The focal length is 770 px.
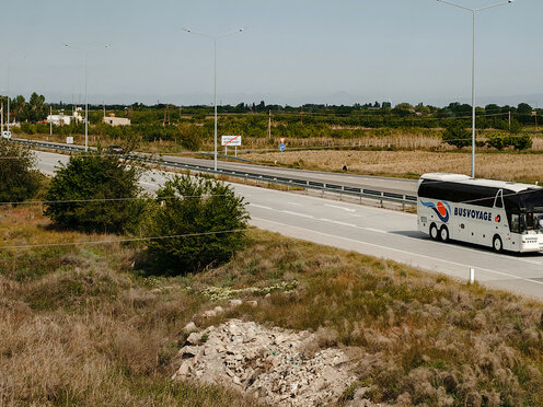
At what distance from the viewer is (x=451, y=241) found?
36314 mm

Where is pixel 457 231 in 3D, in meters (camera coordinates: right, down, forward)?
(8.70, 1.29, 35.90)

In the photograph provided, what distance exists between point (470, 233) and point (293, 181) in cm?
2248

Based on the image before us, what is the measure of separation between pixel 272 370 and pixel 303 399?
2.50 metres

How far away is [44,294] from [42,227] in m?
11.9

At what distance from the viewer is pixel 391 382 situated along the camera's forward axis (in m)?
19.2

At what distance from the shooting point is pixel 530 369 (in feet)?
59.7

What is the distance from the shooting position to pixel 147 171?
166 ft

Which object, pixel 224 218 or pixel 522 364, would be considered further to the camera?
pixel 224 218

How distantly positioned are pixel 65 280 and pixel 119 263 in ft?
14.3

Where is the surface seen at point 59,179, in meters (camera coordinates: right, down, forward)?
(-11.66, -1.38, 43.74)

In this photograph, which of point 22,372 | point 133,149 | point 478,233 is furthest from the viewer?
point 133,149

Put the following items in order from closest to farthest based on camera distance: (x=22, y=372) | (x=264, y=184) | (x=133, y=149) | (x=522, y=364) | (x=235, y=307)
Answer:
(x=522, y=364) → (x=22, y=372) → (x=235, y=307) → (x=133, y=149) → (x=264, y=184)

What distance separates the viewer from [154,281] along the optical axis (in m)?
34.1

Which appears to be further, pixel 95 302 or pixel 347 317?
pixel 95 302

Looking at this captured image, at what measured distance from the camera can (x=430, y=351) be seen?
20119 millimetres

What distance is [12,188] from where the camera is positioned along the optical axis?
165 ft

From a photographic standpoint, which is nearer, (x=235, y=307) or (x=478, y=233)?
(x=235, y=307)

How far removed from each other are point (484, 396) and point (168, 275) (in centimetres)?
2040

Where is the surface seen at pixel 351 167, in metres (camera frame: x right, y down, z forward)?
(7.74, -3.42, 73.33)

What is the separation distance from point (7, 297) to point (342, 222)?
1816 cm

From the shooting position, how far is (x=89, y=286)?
32.4 m

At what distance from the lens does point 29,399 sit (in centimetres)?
2075
